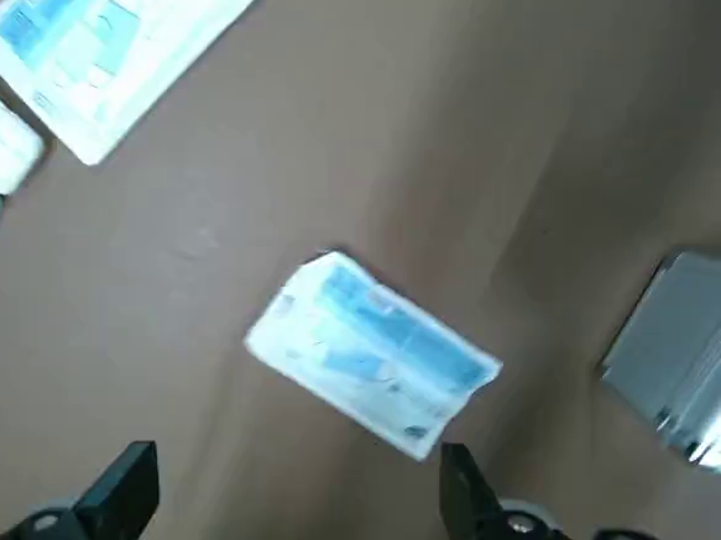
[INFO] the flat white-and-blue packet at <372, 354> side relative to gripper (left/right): Right
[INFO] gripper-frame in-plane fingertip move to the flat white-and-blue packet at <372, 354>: Right by 50 mm, then down by 58 mm
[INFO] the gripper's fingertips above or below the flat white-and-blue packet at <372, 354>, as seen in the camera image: Below
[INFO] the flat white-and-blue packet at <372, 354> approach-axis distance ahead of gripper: 349 mm
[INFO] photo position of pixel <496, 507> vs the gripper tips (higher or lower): Lower
